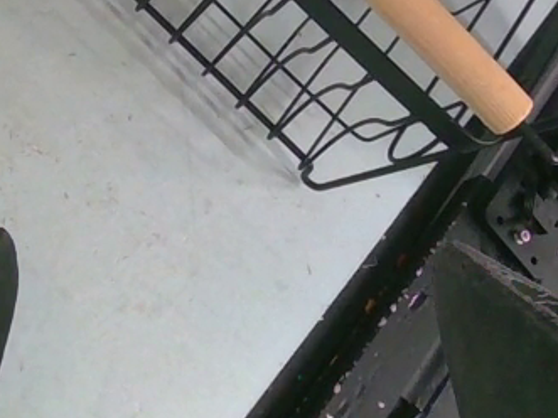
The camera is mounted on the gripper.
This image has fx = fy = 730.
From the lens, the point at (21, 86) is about 382 millimetres away.
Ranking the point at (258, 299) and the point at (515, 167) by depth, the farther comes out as the point at (515, 167).
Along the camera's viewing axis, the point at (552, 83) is 597 millimetres out.
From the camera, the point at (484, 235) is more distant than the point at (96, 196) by 132 millimetres.
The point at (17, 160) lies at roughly 375 millimetres from the camera.
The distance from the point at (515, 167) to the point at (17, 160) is 355 millimetres.
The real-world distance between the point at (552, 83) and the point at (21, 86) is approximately 421 millimetres.
